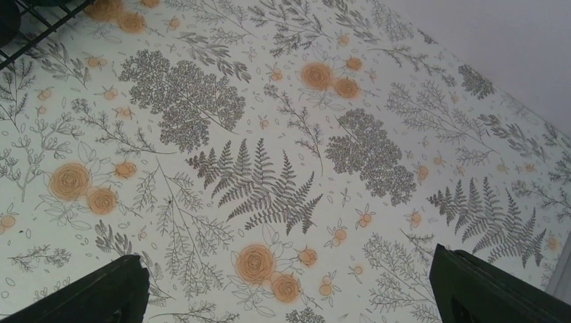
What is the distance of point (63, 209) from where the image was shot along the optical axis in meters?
0.323

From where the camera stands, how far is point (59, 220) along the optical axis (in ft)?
1.048

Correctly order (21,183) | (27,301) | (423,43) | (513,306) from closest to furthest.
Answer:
(513,306) → (27,301) → (21,183) → (423,43)

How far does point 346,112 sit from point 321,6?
0.520 feet

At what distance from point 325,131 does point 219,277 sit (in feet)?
0.668

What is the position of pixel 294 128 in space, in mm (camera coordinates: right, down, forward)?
(11, -40, 376)

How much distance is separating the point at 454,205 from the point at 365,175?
117mm

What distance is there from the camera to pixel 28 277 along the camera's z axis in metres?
0.304

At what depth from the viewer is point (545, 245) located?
14.78 inches

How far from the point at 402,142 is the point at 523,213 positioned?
0.175 m

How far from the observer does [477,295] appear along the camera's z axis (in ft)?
0.249

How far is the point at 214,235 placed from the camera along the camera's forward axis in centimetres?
33.4

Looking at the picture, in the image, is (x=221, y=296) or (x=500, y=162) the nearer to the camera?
(x=221, y=296)

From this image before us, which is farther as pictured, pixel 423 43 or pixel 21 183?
pixel 423 43

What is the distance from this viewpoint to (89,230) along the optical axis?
1.052 ft

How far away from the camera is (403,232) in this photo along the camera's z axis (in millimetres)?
359

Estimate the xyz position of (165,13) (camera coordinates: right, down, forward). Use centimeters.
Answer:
(-15.2, -18.8, 39.5)

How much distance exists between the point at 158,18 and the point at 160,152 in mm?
177

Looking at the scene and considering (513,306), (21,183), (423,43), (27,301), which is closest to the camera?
(513,306)

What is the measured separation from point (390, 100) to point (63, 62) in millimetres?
398

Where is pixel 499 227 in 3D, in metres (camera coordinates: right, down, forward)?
(0.262, 0.081, 0.375)

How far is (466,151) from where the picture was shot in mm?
396

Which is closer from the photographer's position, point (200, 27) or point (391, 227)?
point (391, 227)
